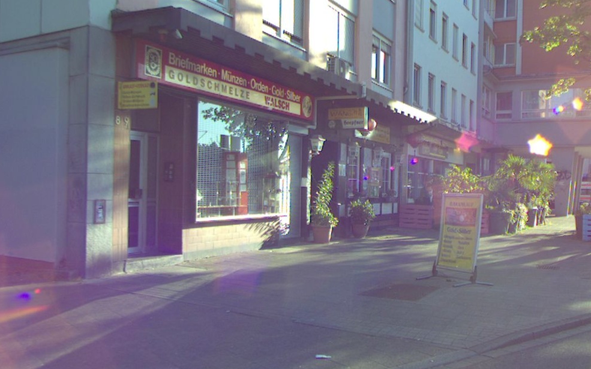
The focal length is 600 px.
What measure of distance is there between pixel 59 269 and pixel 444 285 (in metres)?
5.70

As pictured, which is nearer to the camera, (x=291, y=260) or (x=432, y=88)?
(x=291, y=260)

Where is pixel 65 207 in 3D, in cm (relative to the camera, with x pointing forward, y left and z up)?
(907, 347, -33)

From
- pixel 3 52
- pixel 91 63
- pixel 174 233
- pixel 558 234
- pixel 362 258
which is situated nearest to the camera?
pixel 91 63

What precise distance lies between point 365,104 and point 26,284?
10.7 metres

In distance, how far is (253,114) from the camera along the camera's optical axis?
1333 centimetres

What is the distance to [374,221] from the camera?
19.0 meters

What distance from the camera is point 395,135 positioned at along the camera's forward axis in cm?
2053

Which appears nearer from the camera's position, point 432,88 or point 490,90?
point 432,88

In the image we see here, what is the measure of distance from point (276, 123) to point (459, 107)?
55.9 feet

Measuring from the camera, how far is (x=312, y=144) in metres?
14.7

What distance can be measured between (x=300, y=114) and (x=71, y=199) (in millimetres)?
6488

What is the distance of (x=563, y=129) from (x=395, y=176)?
19.0 metres

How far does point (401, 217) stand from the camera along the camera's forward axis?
21152 mm

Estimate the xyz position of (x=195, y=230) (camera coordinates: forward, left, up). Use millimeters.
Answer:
(11051, 1838, -815)

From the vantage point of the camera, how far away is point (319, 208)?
14597mm

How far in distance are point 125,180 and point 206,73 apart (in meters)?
2.62

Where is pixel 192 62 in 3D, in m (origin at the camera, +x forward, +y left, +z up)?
(10.57, 1.81, 2.07)

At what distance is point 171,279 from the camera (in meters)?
8.92

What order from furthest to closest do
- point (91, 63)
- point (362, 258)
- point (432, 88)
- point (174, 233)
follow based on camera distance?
point (432, 88) → point (362, 258) → point (174, 233) → point (91, 63)

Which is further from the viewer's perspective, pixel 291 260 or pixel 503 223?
pixel 503 223

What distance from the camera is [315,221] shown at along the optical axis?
48.5ft

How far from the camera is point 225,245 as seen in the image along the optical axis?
11837mm
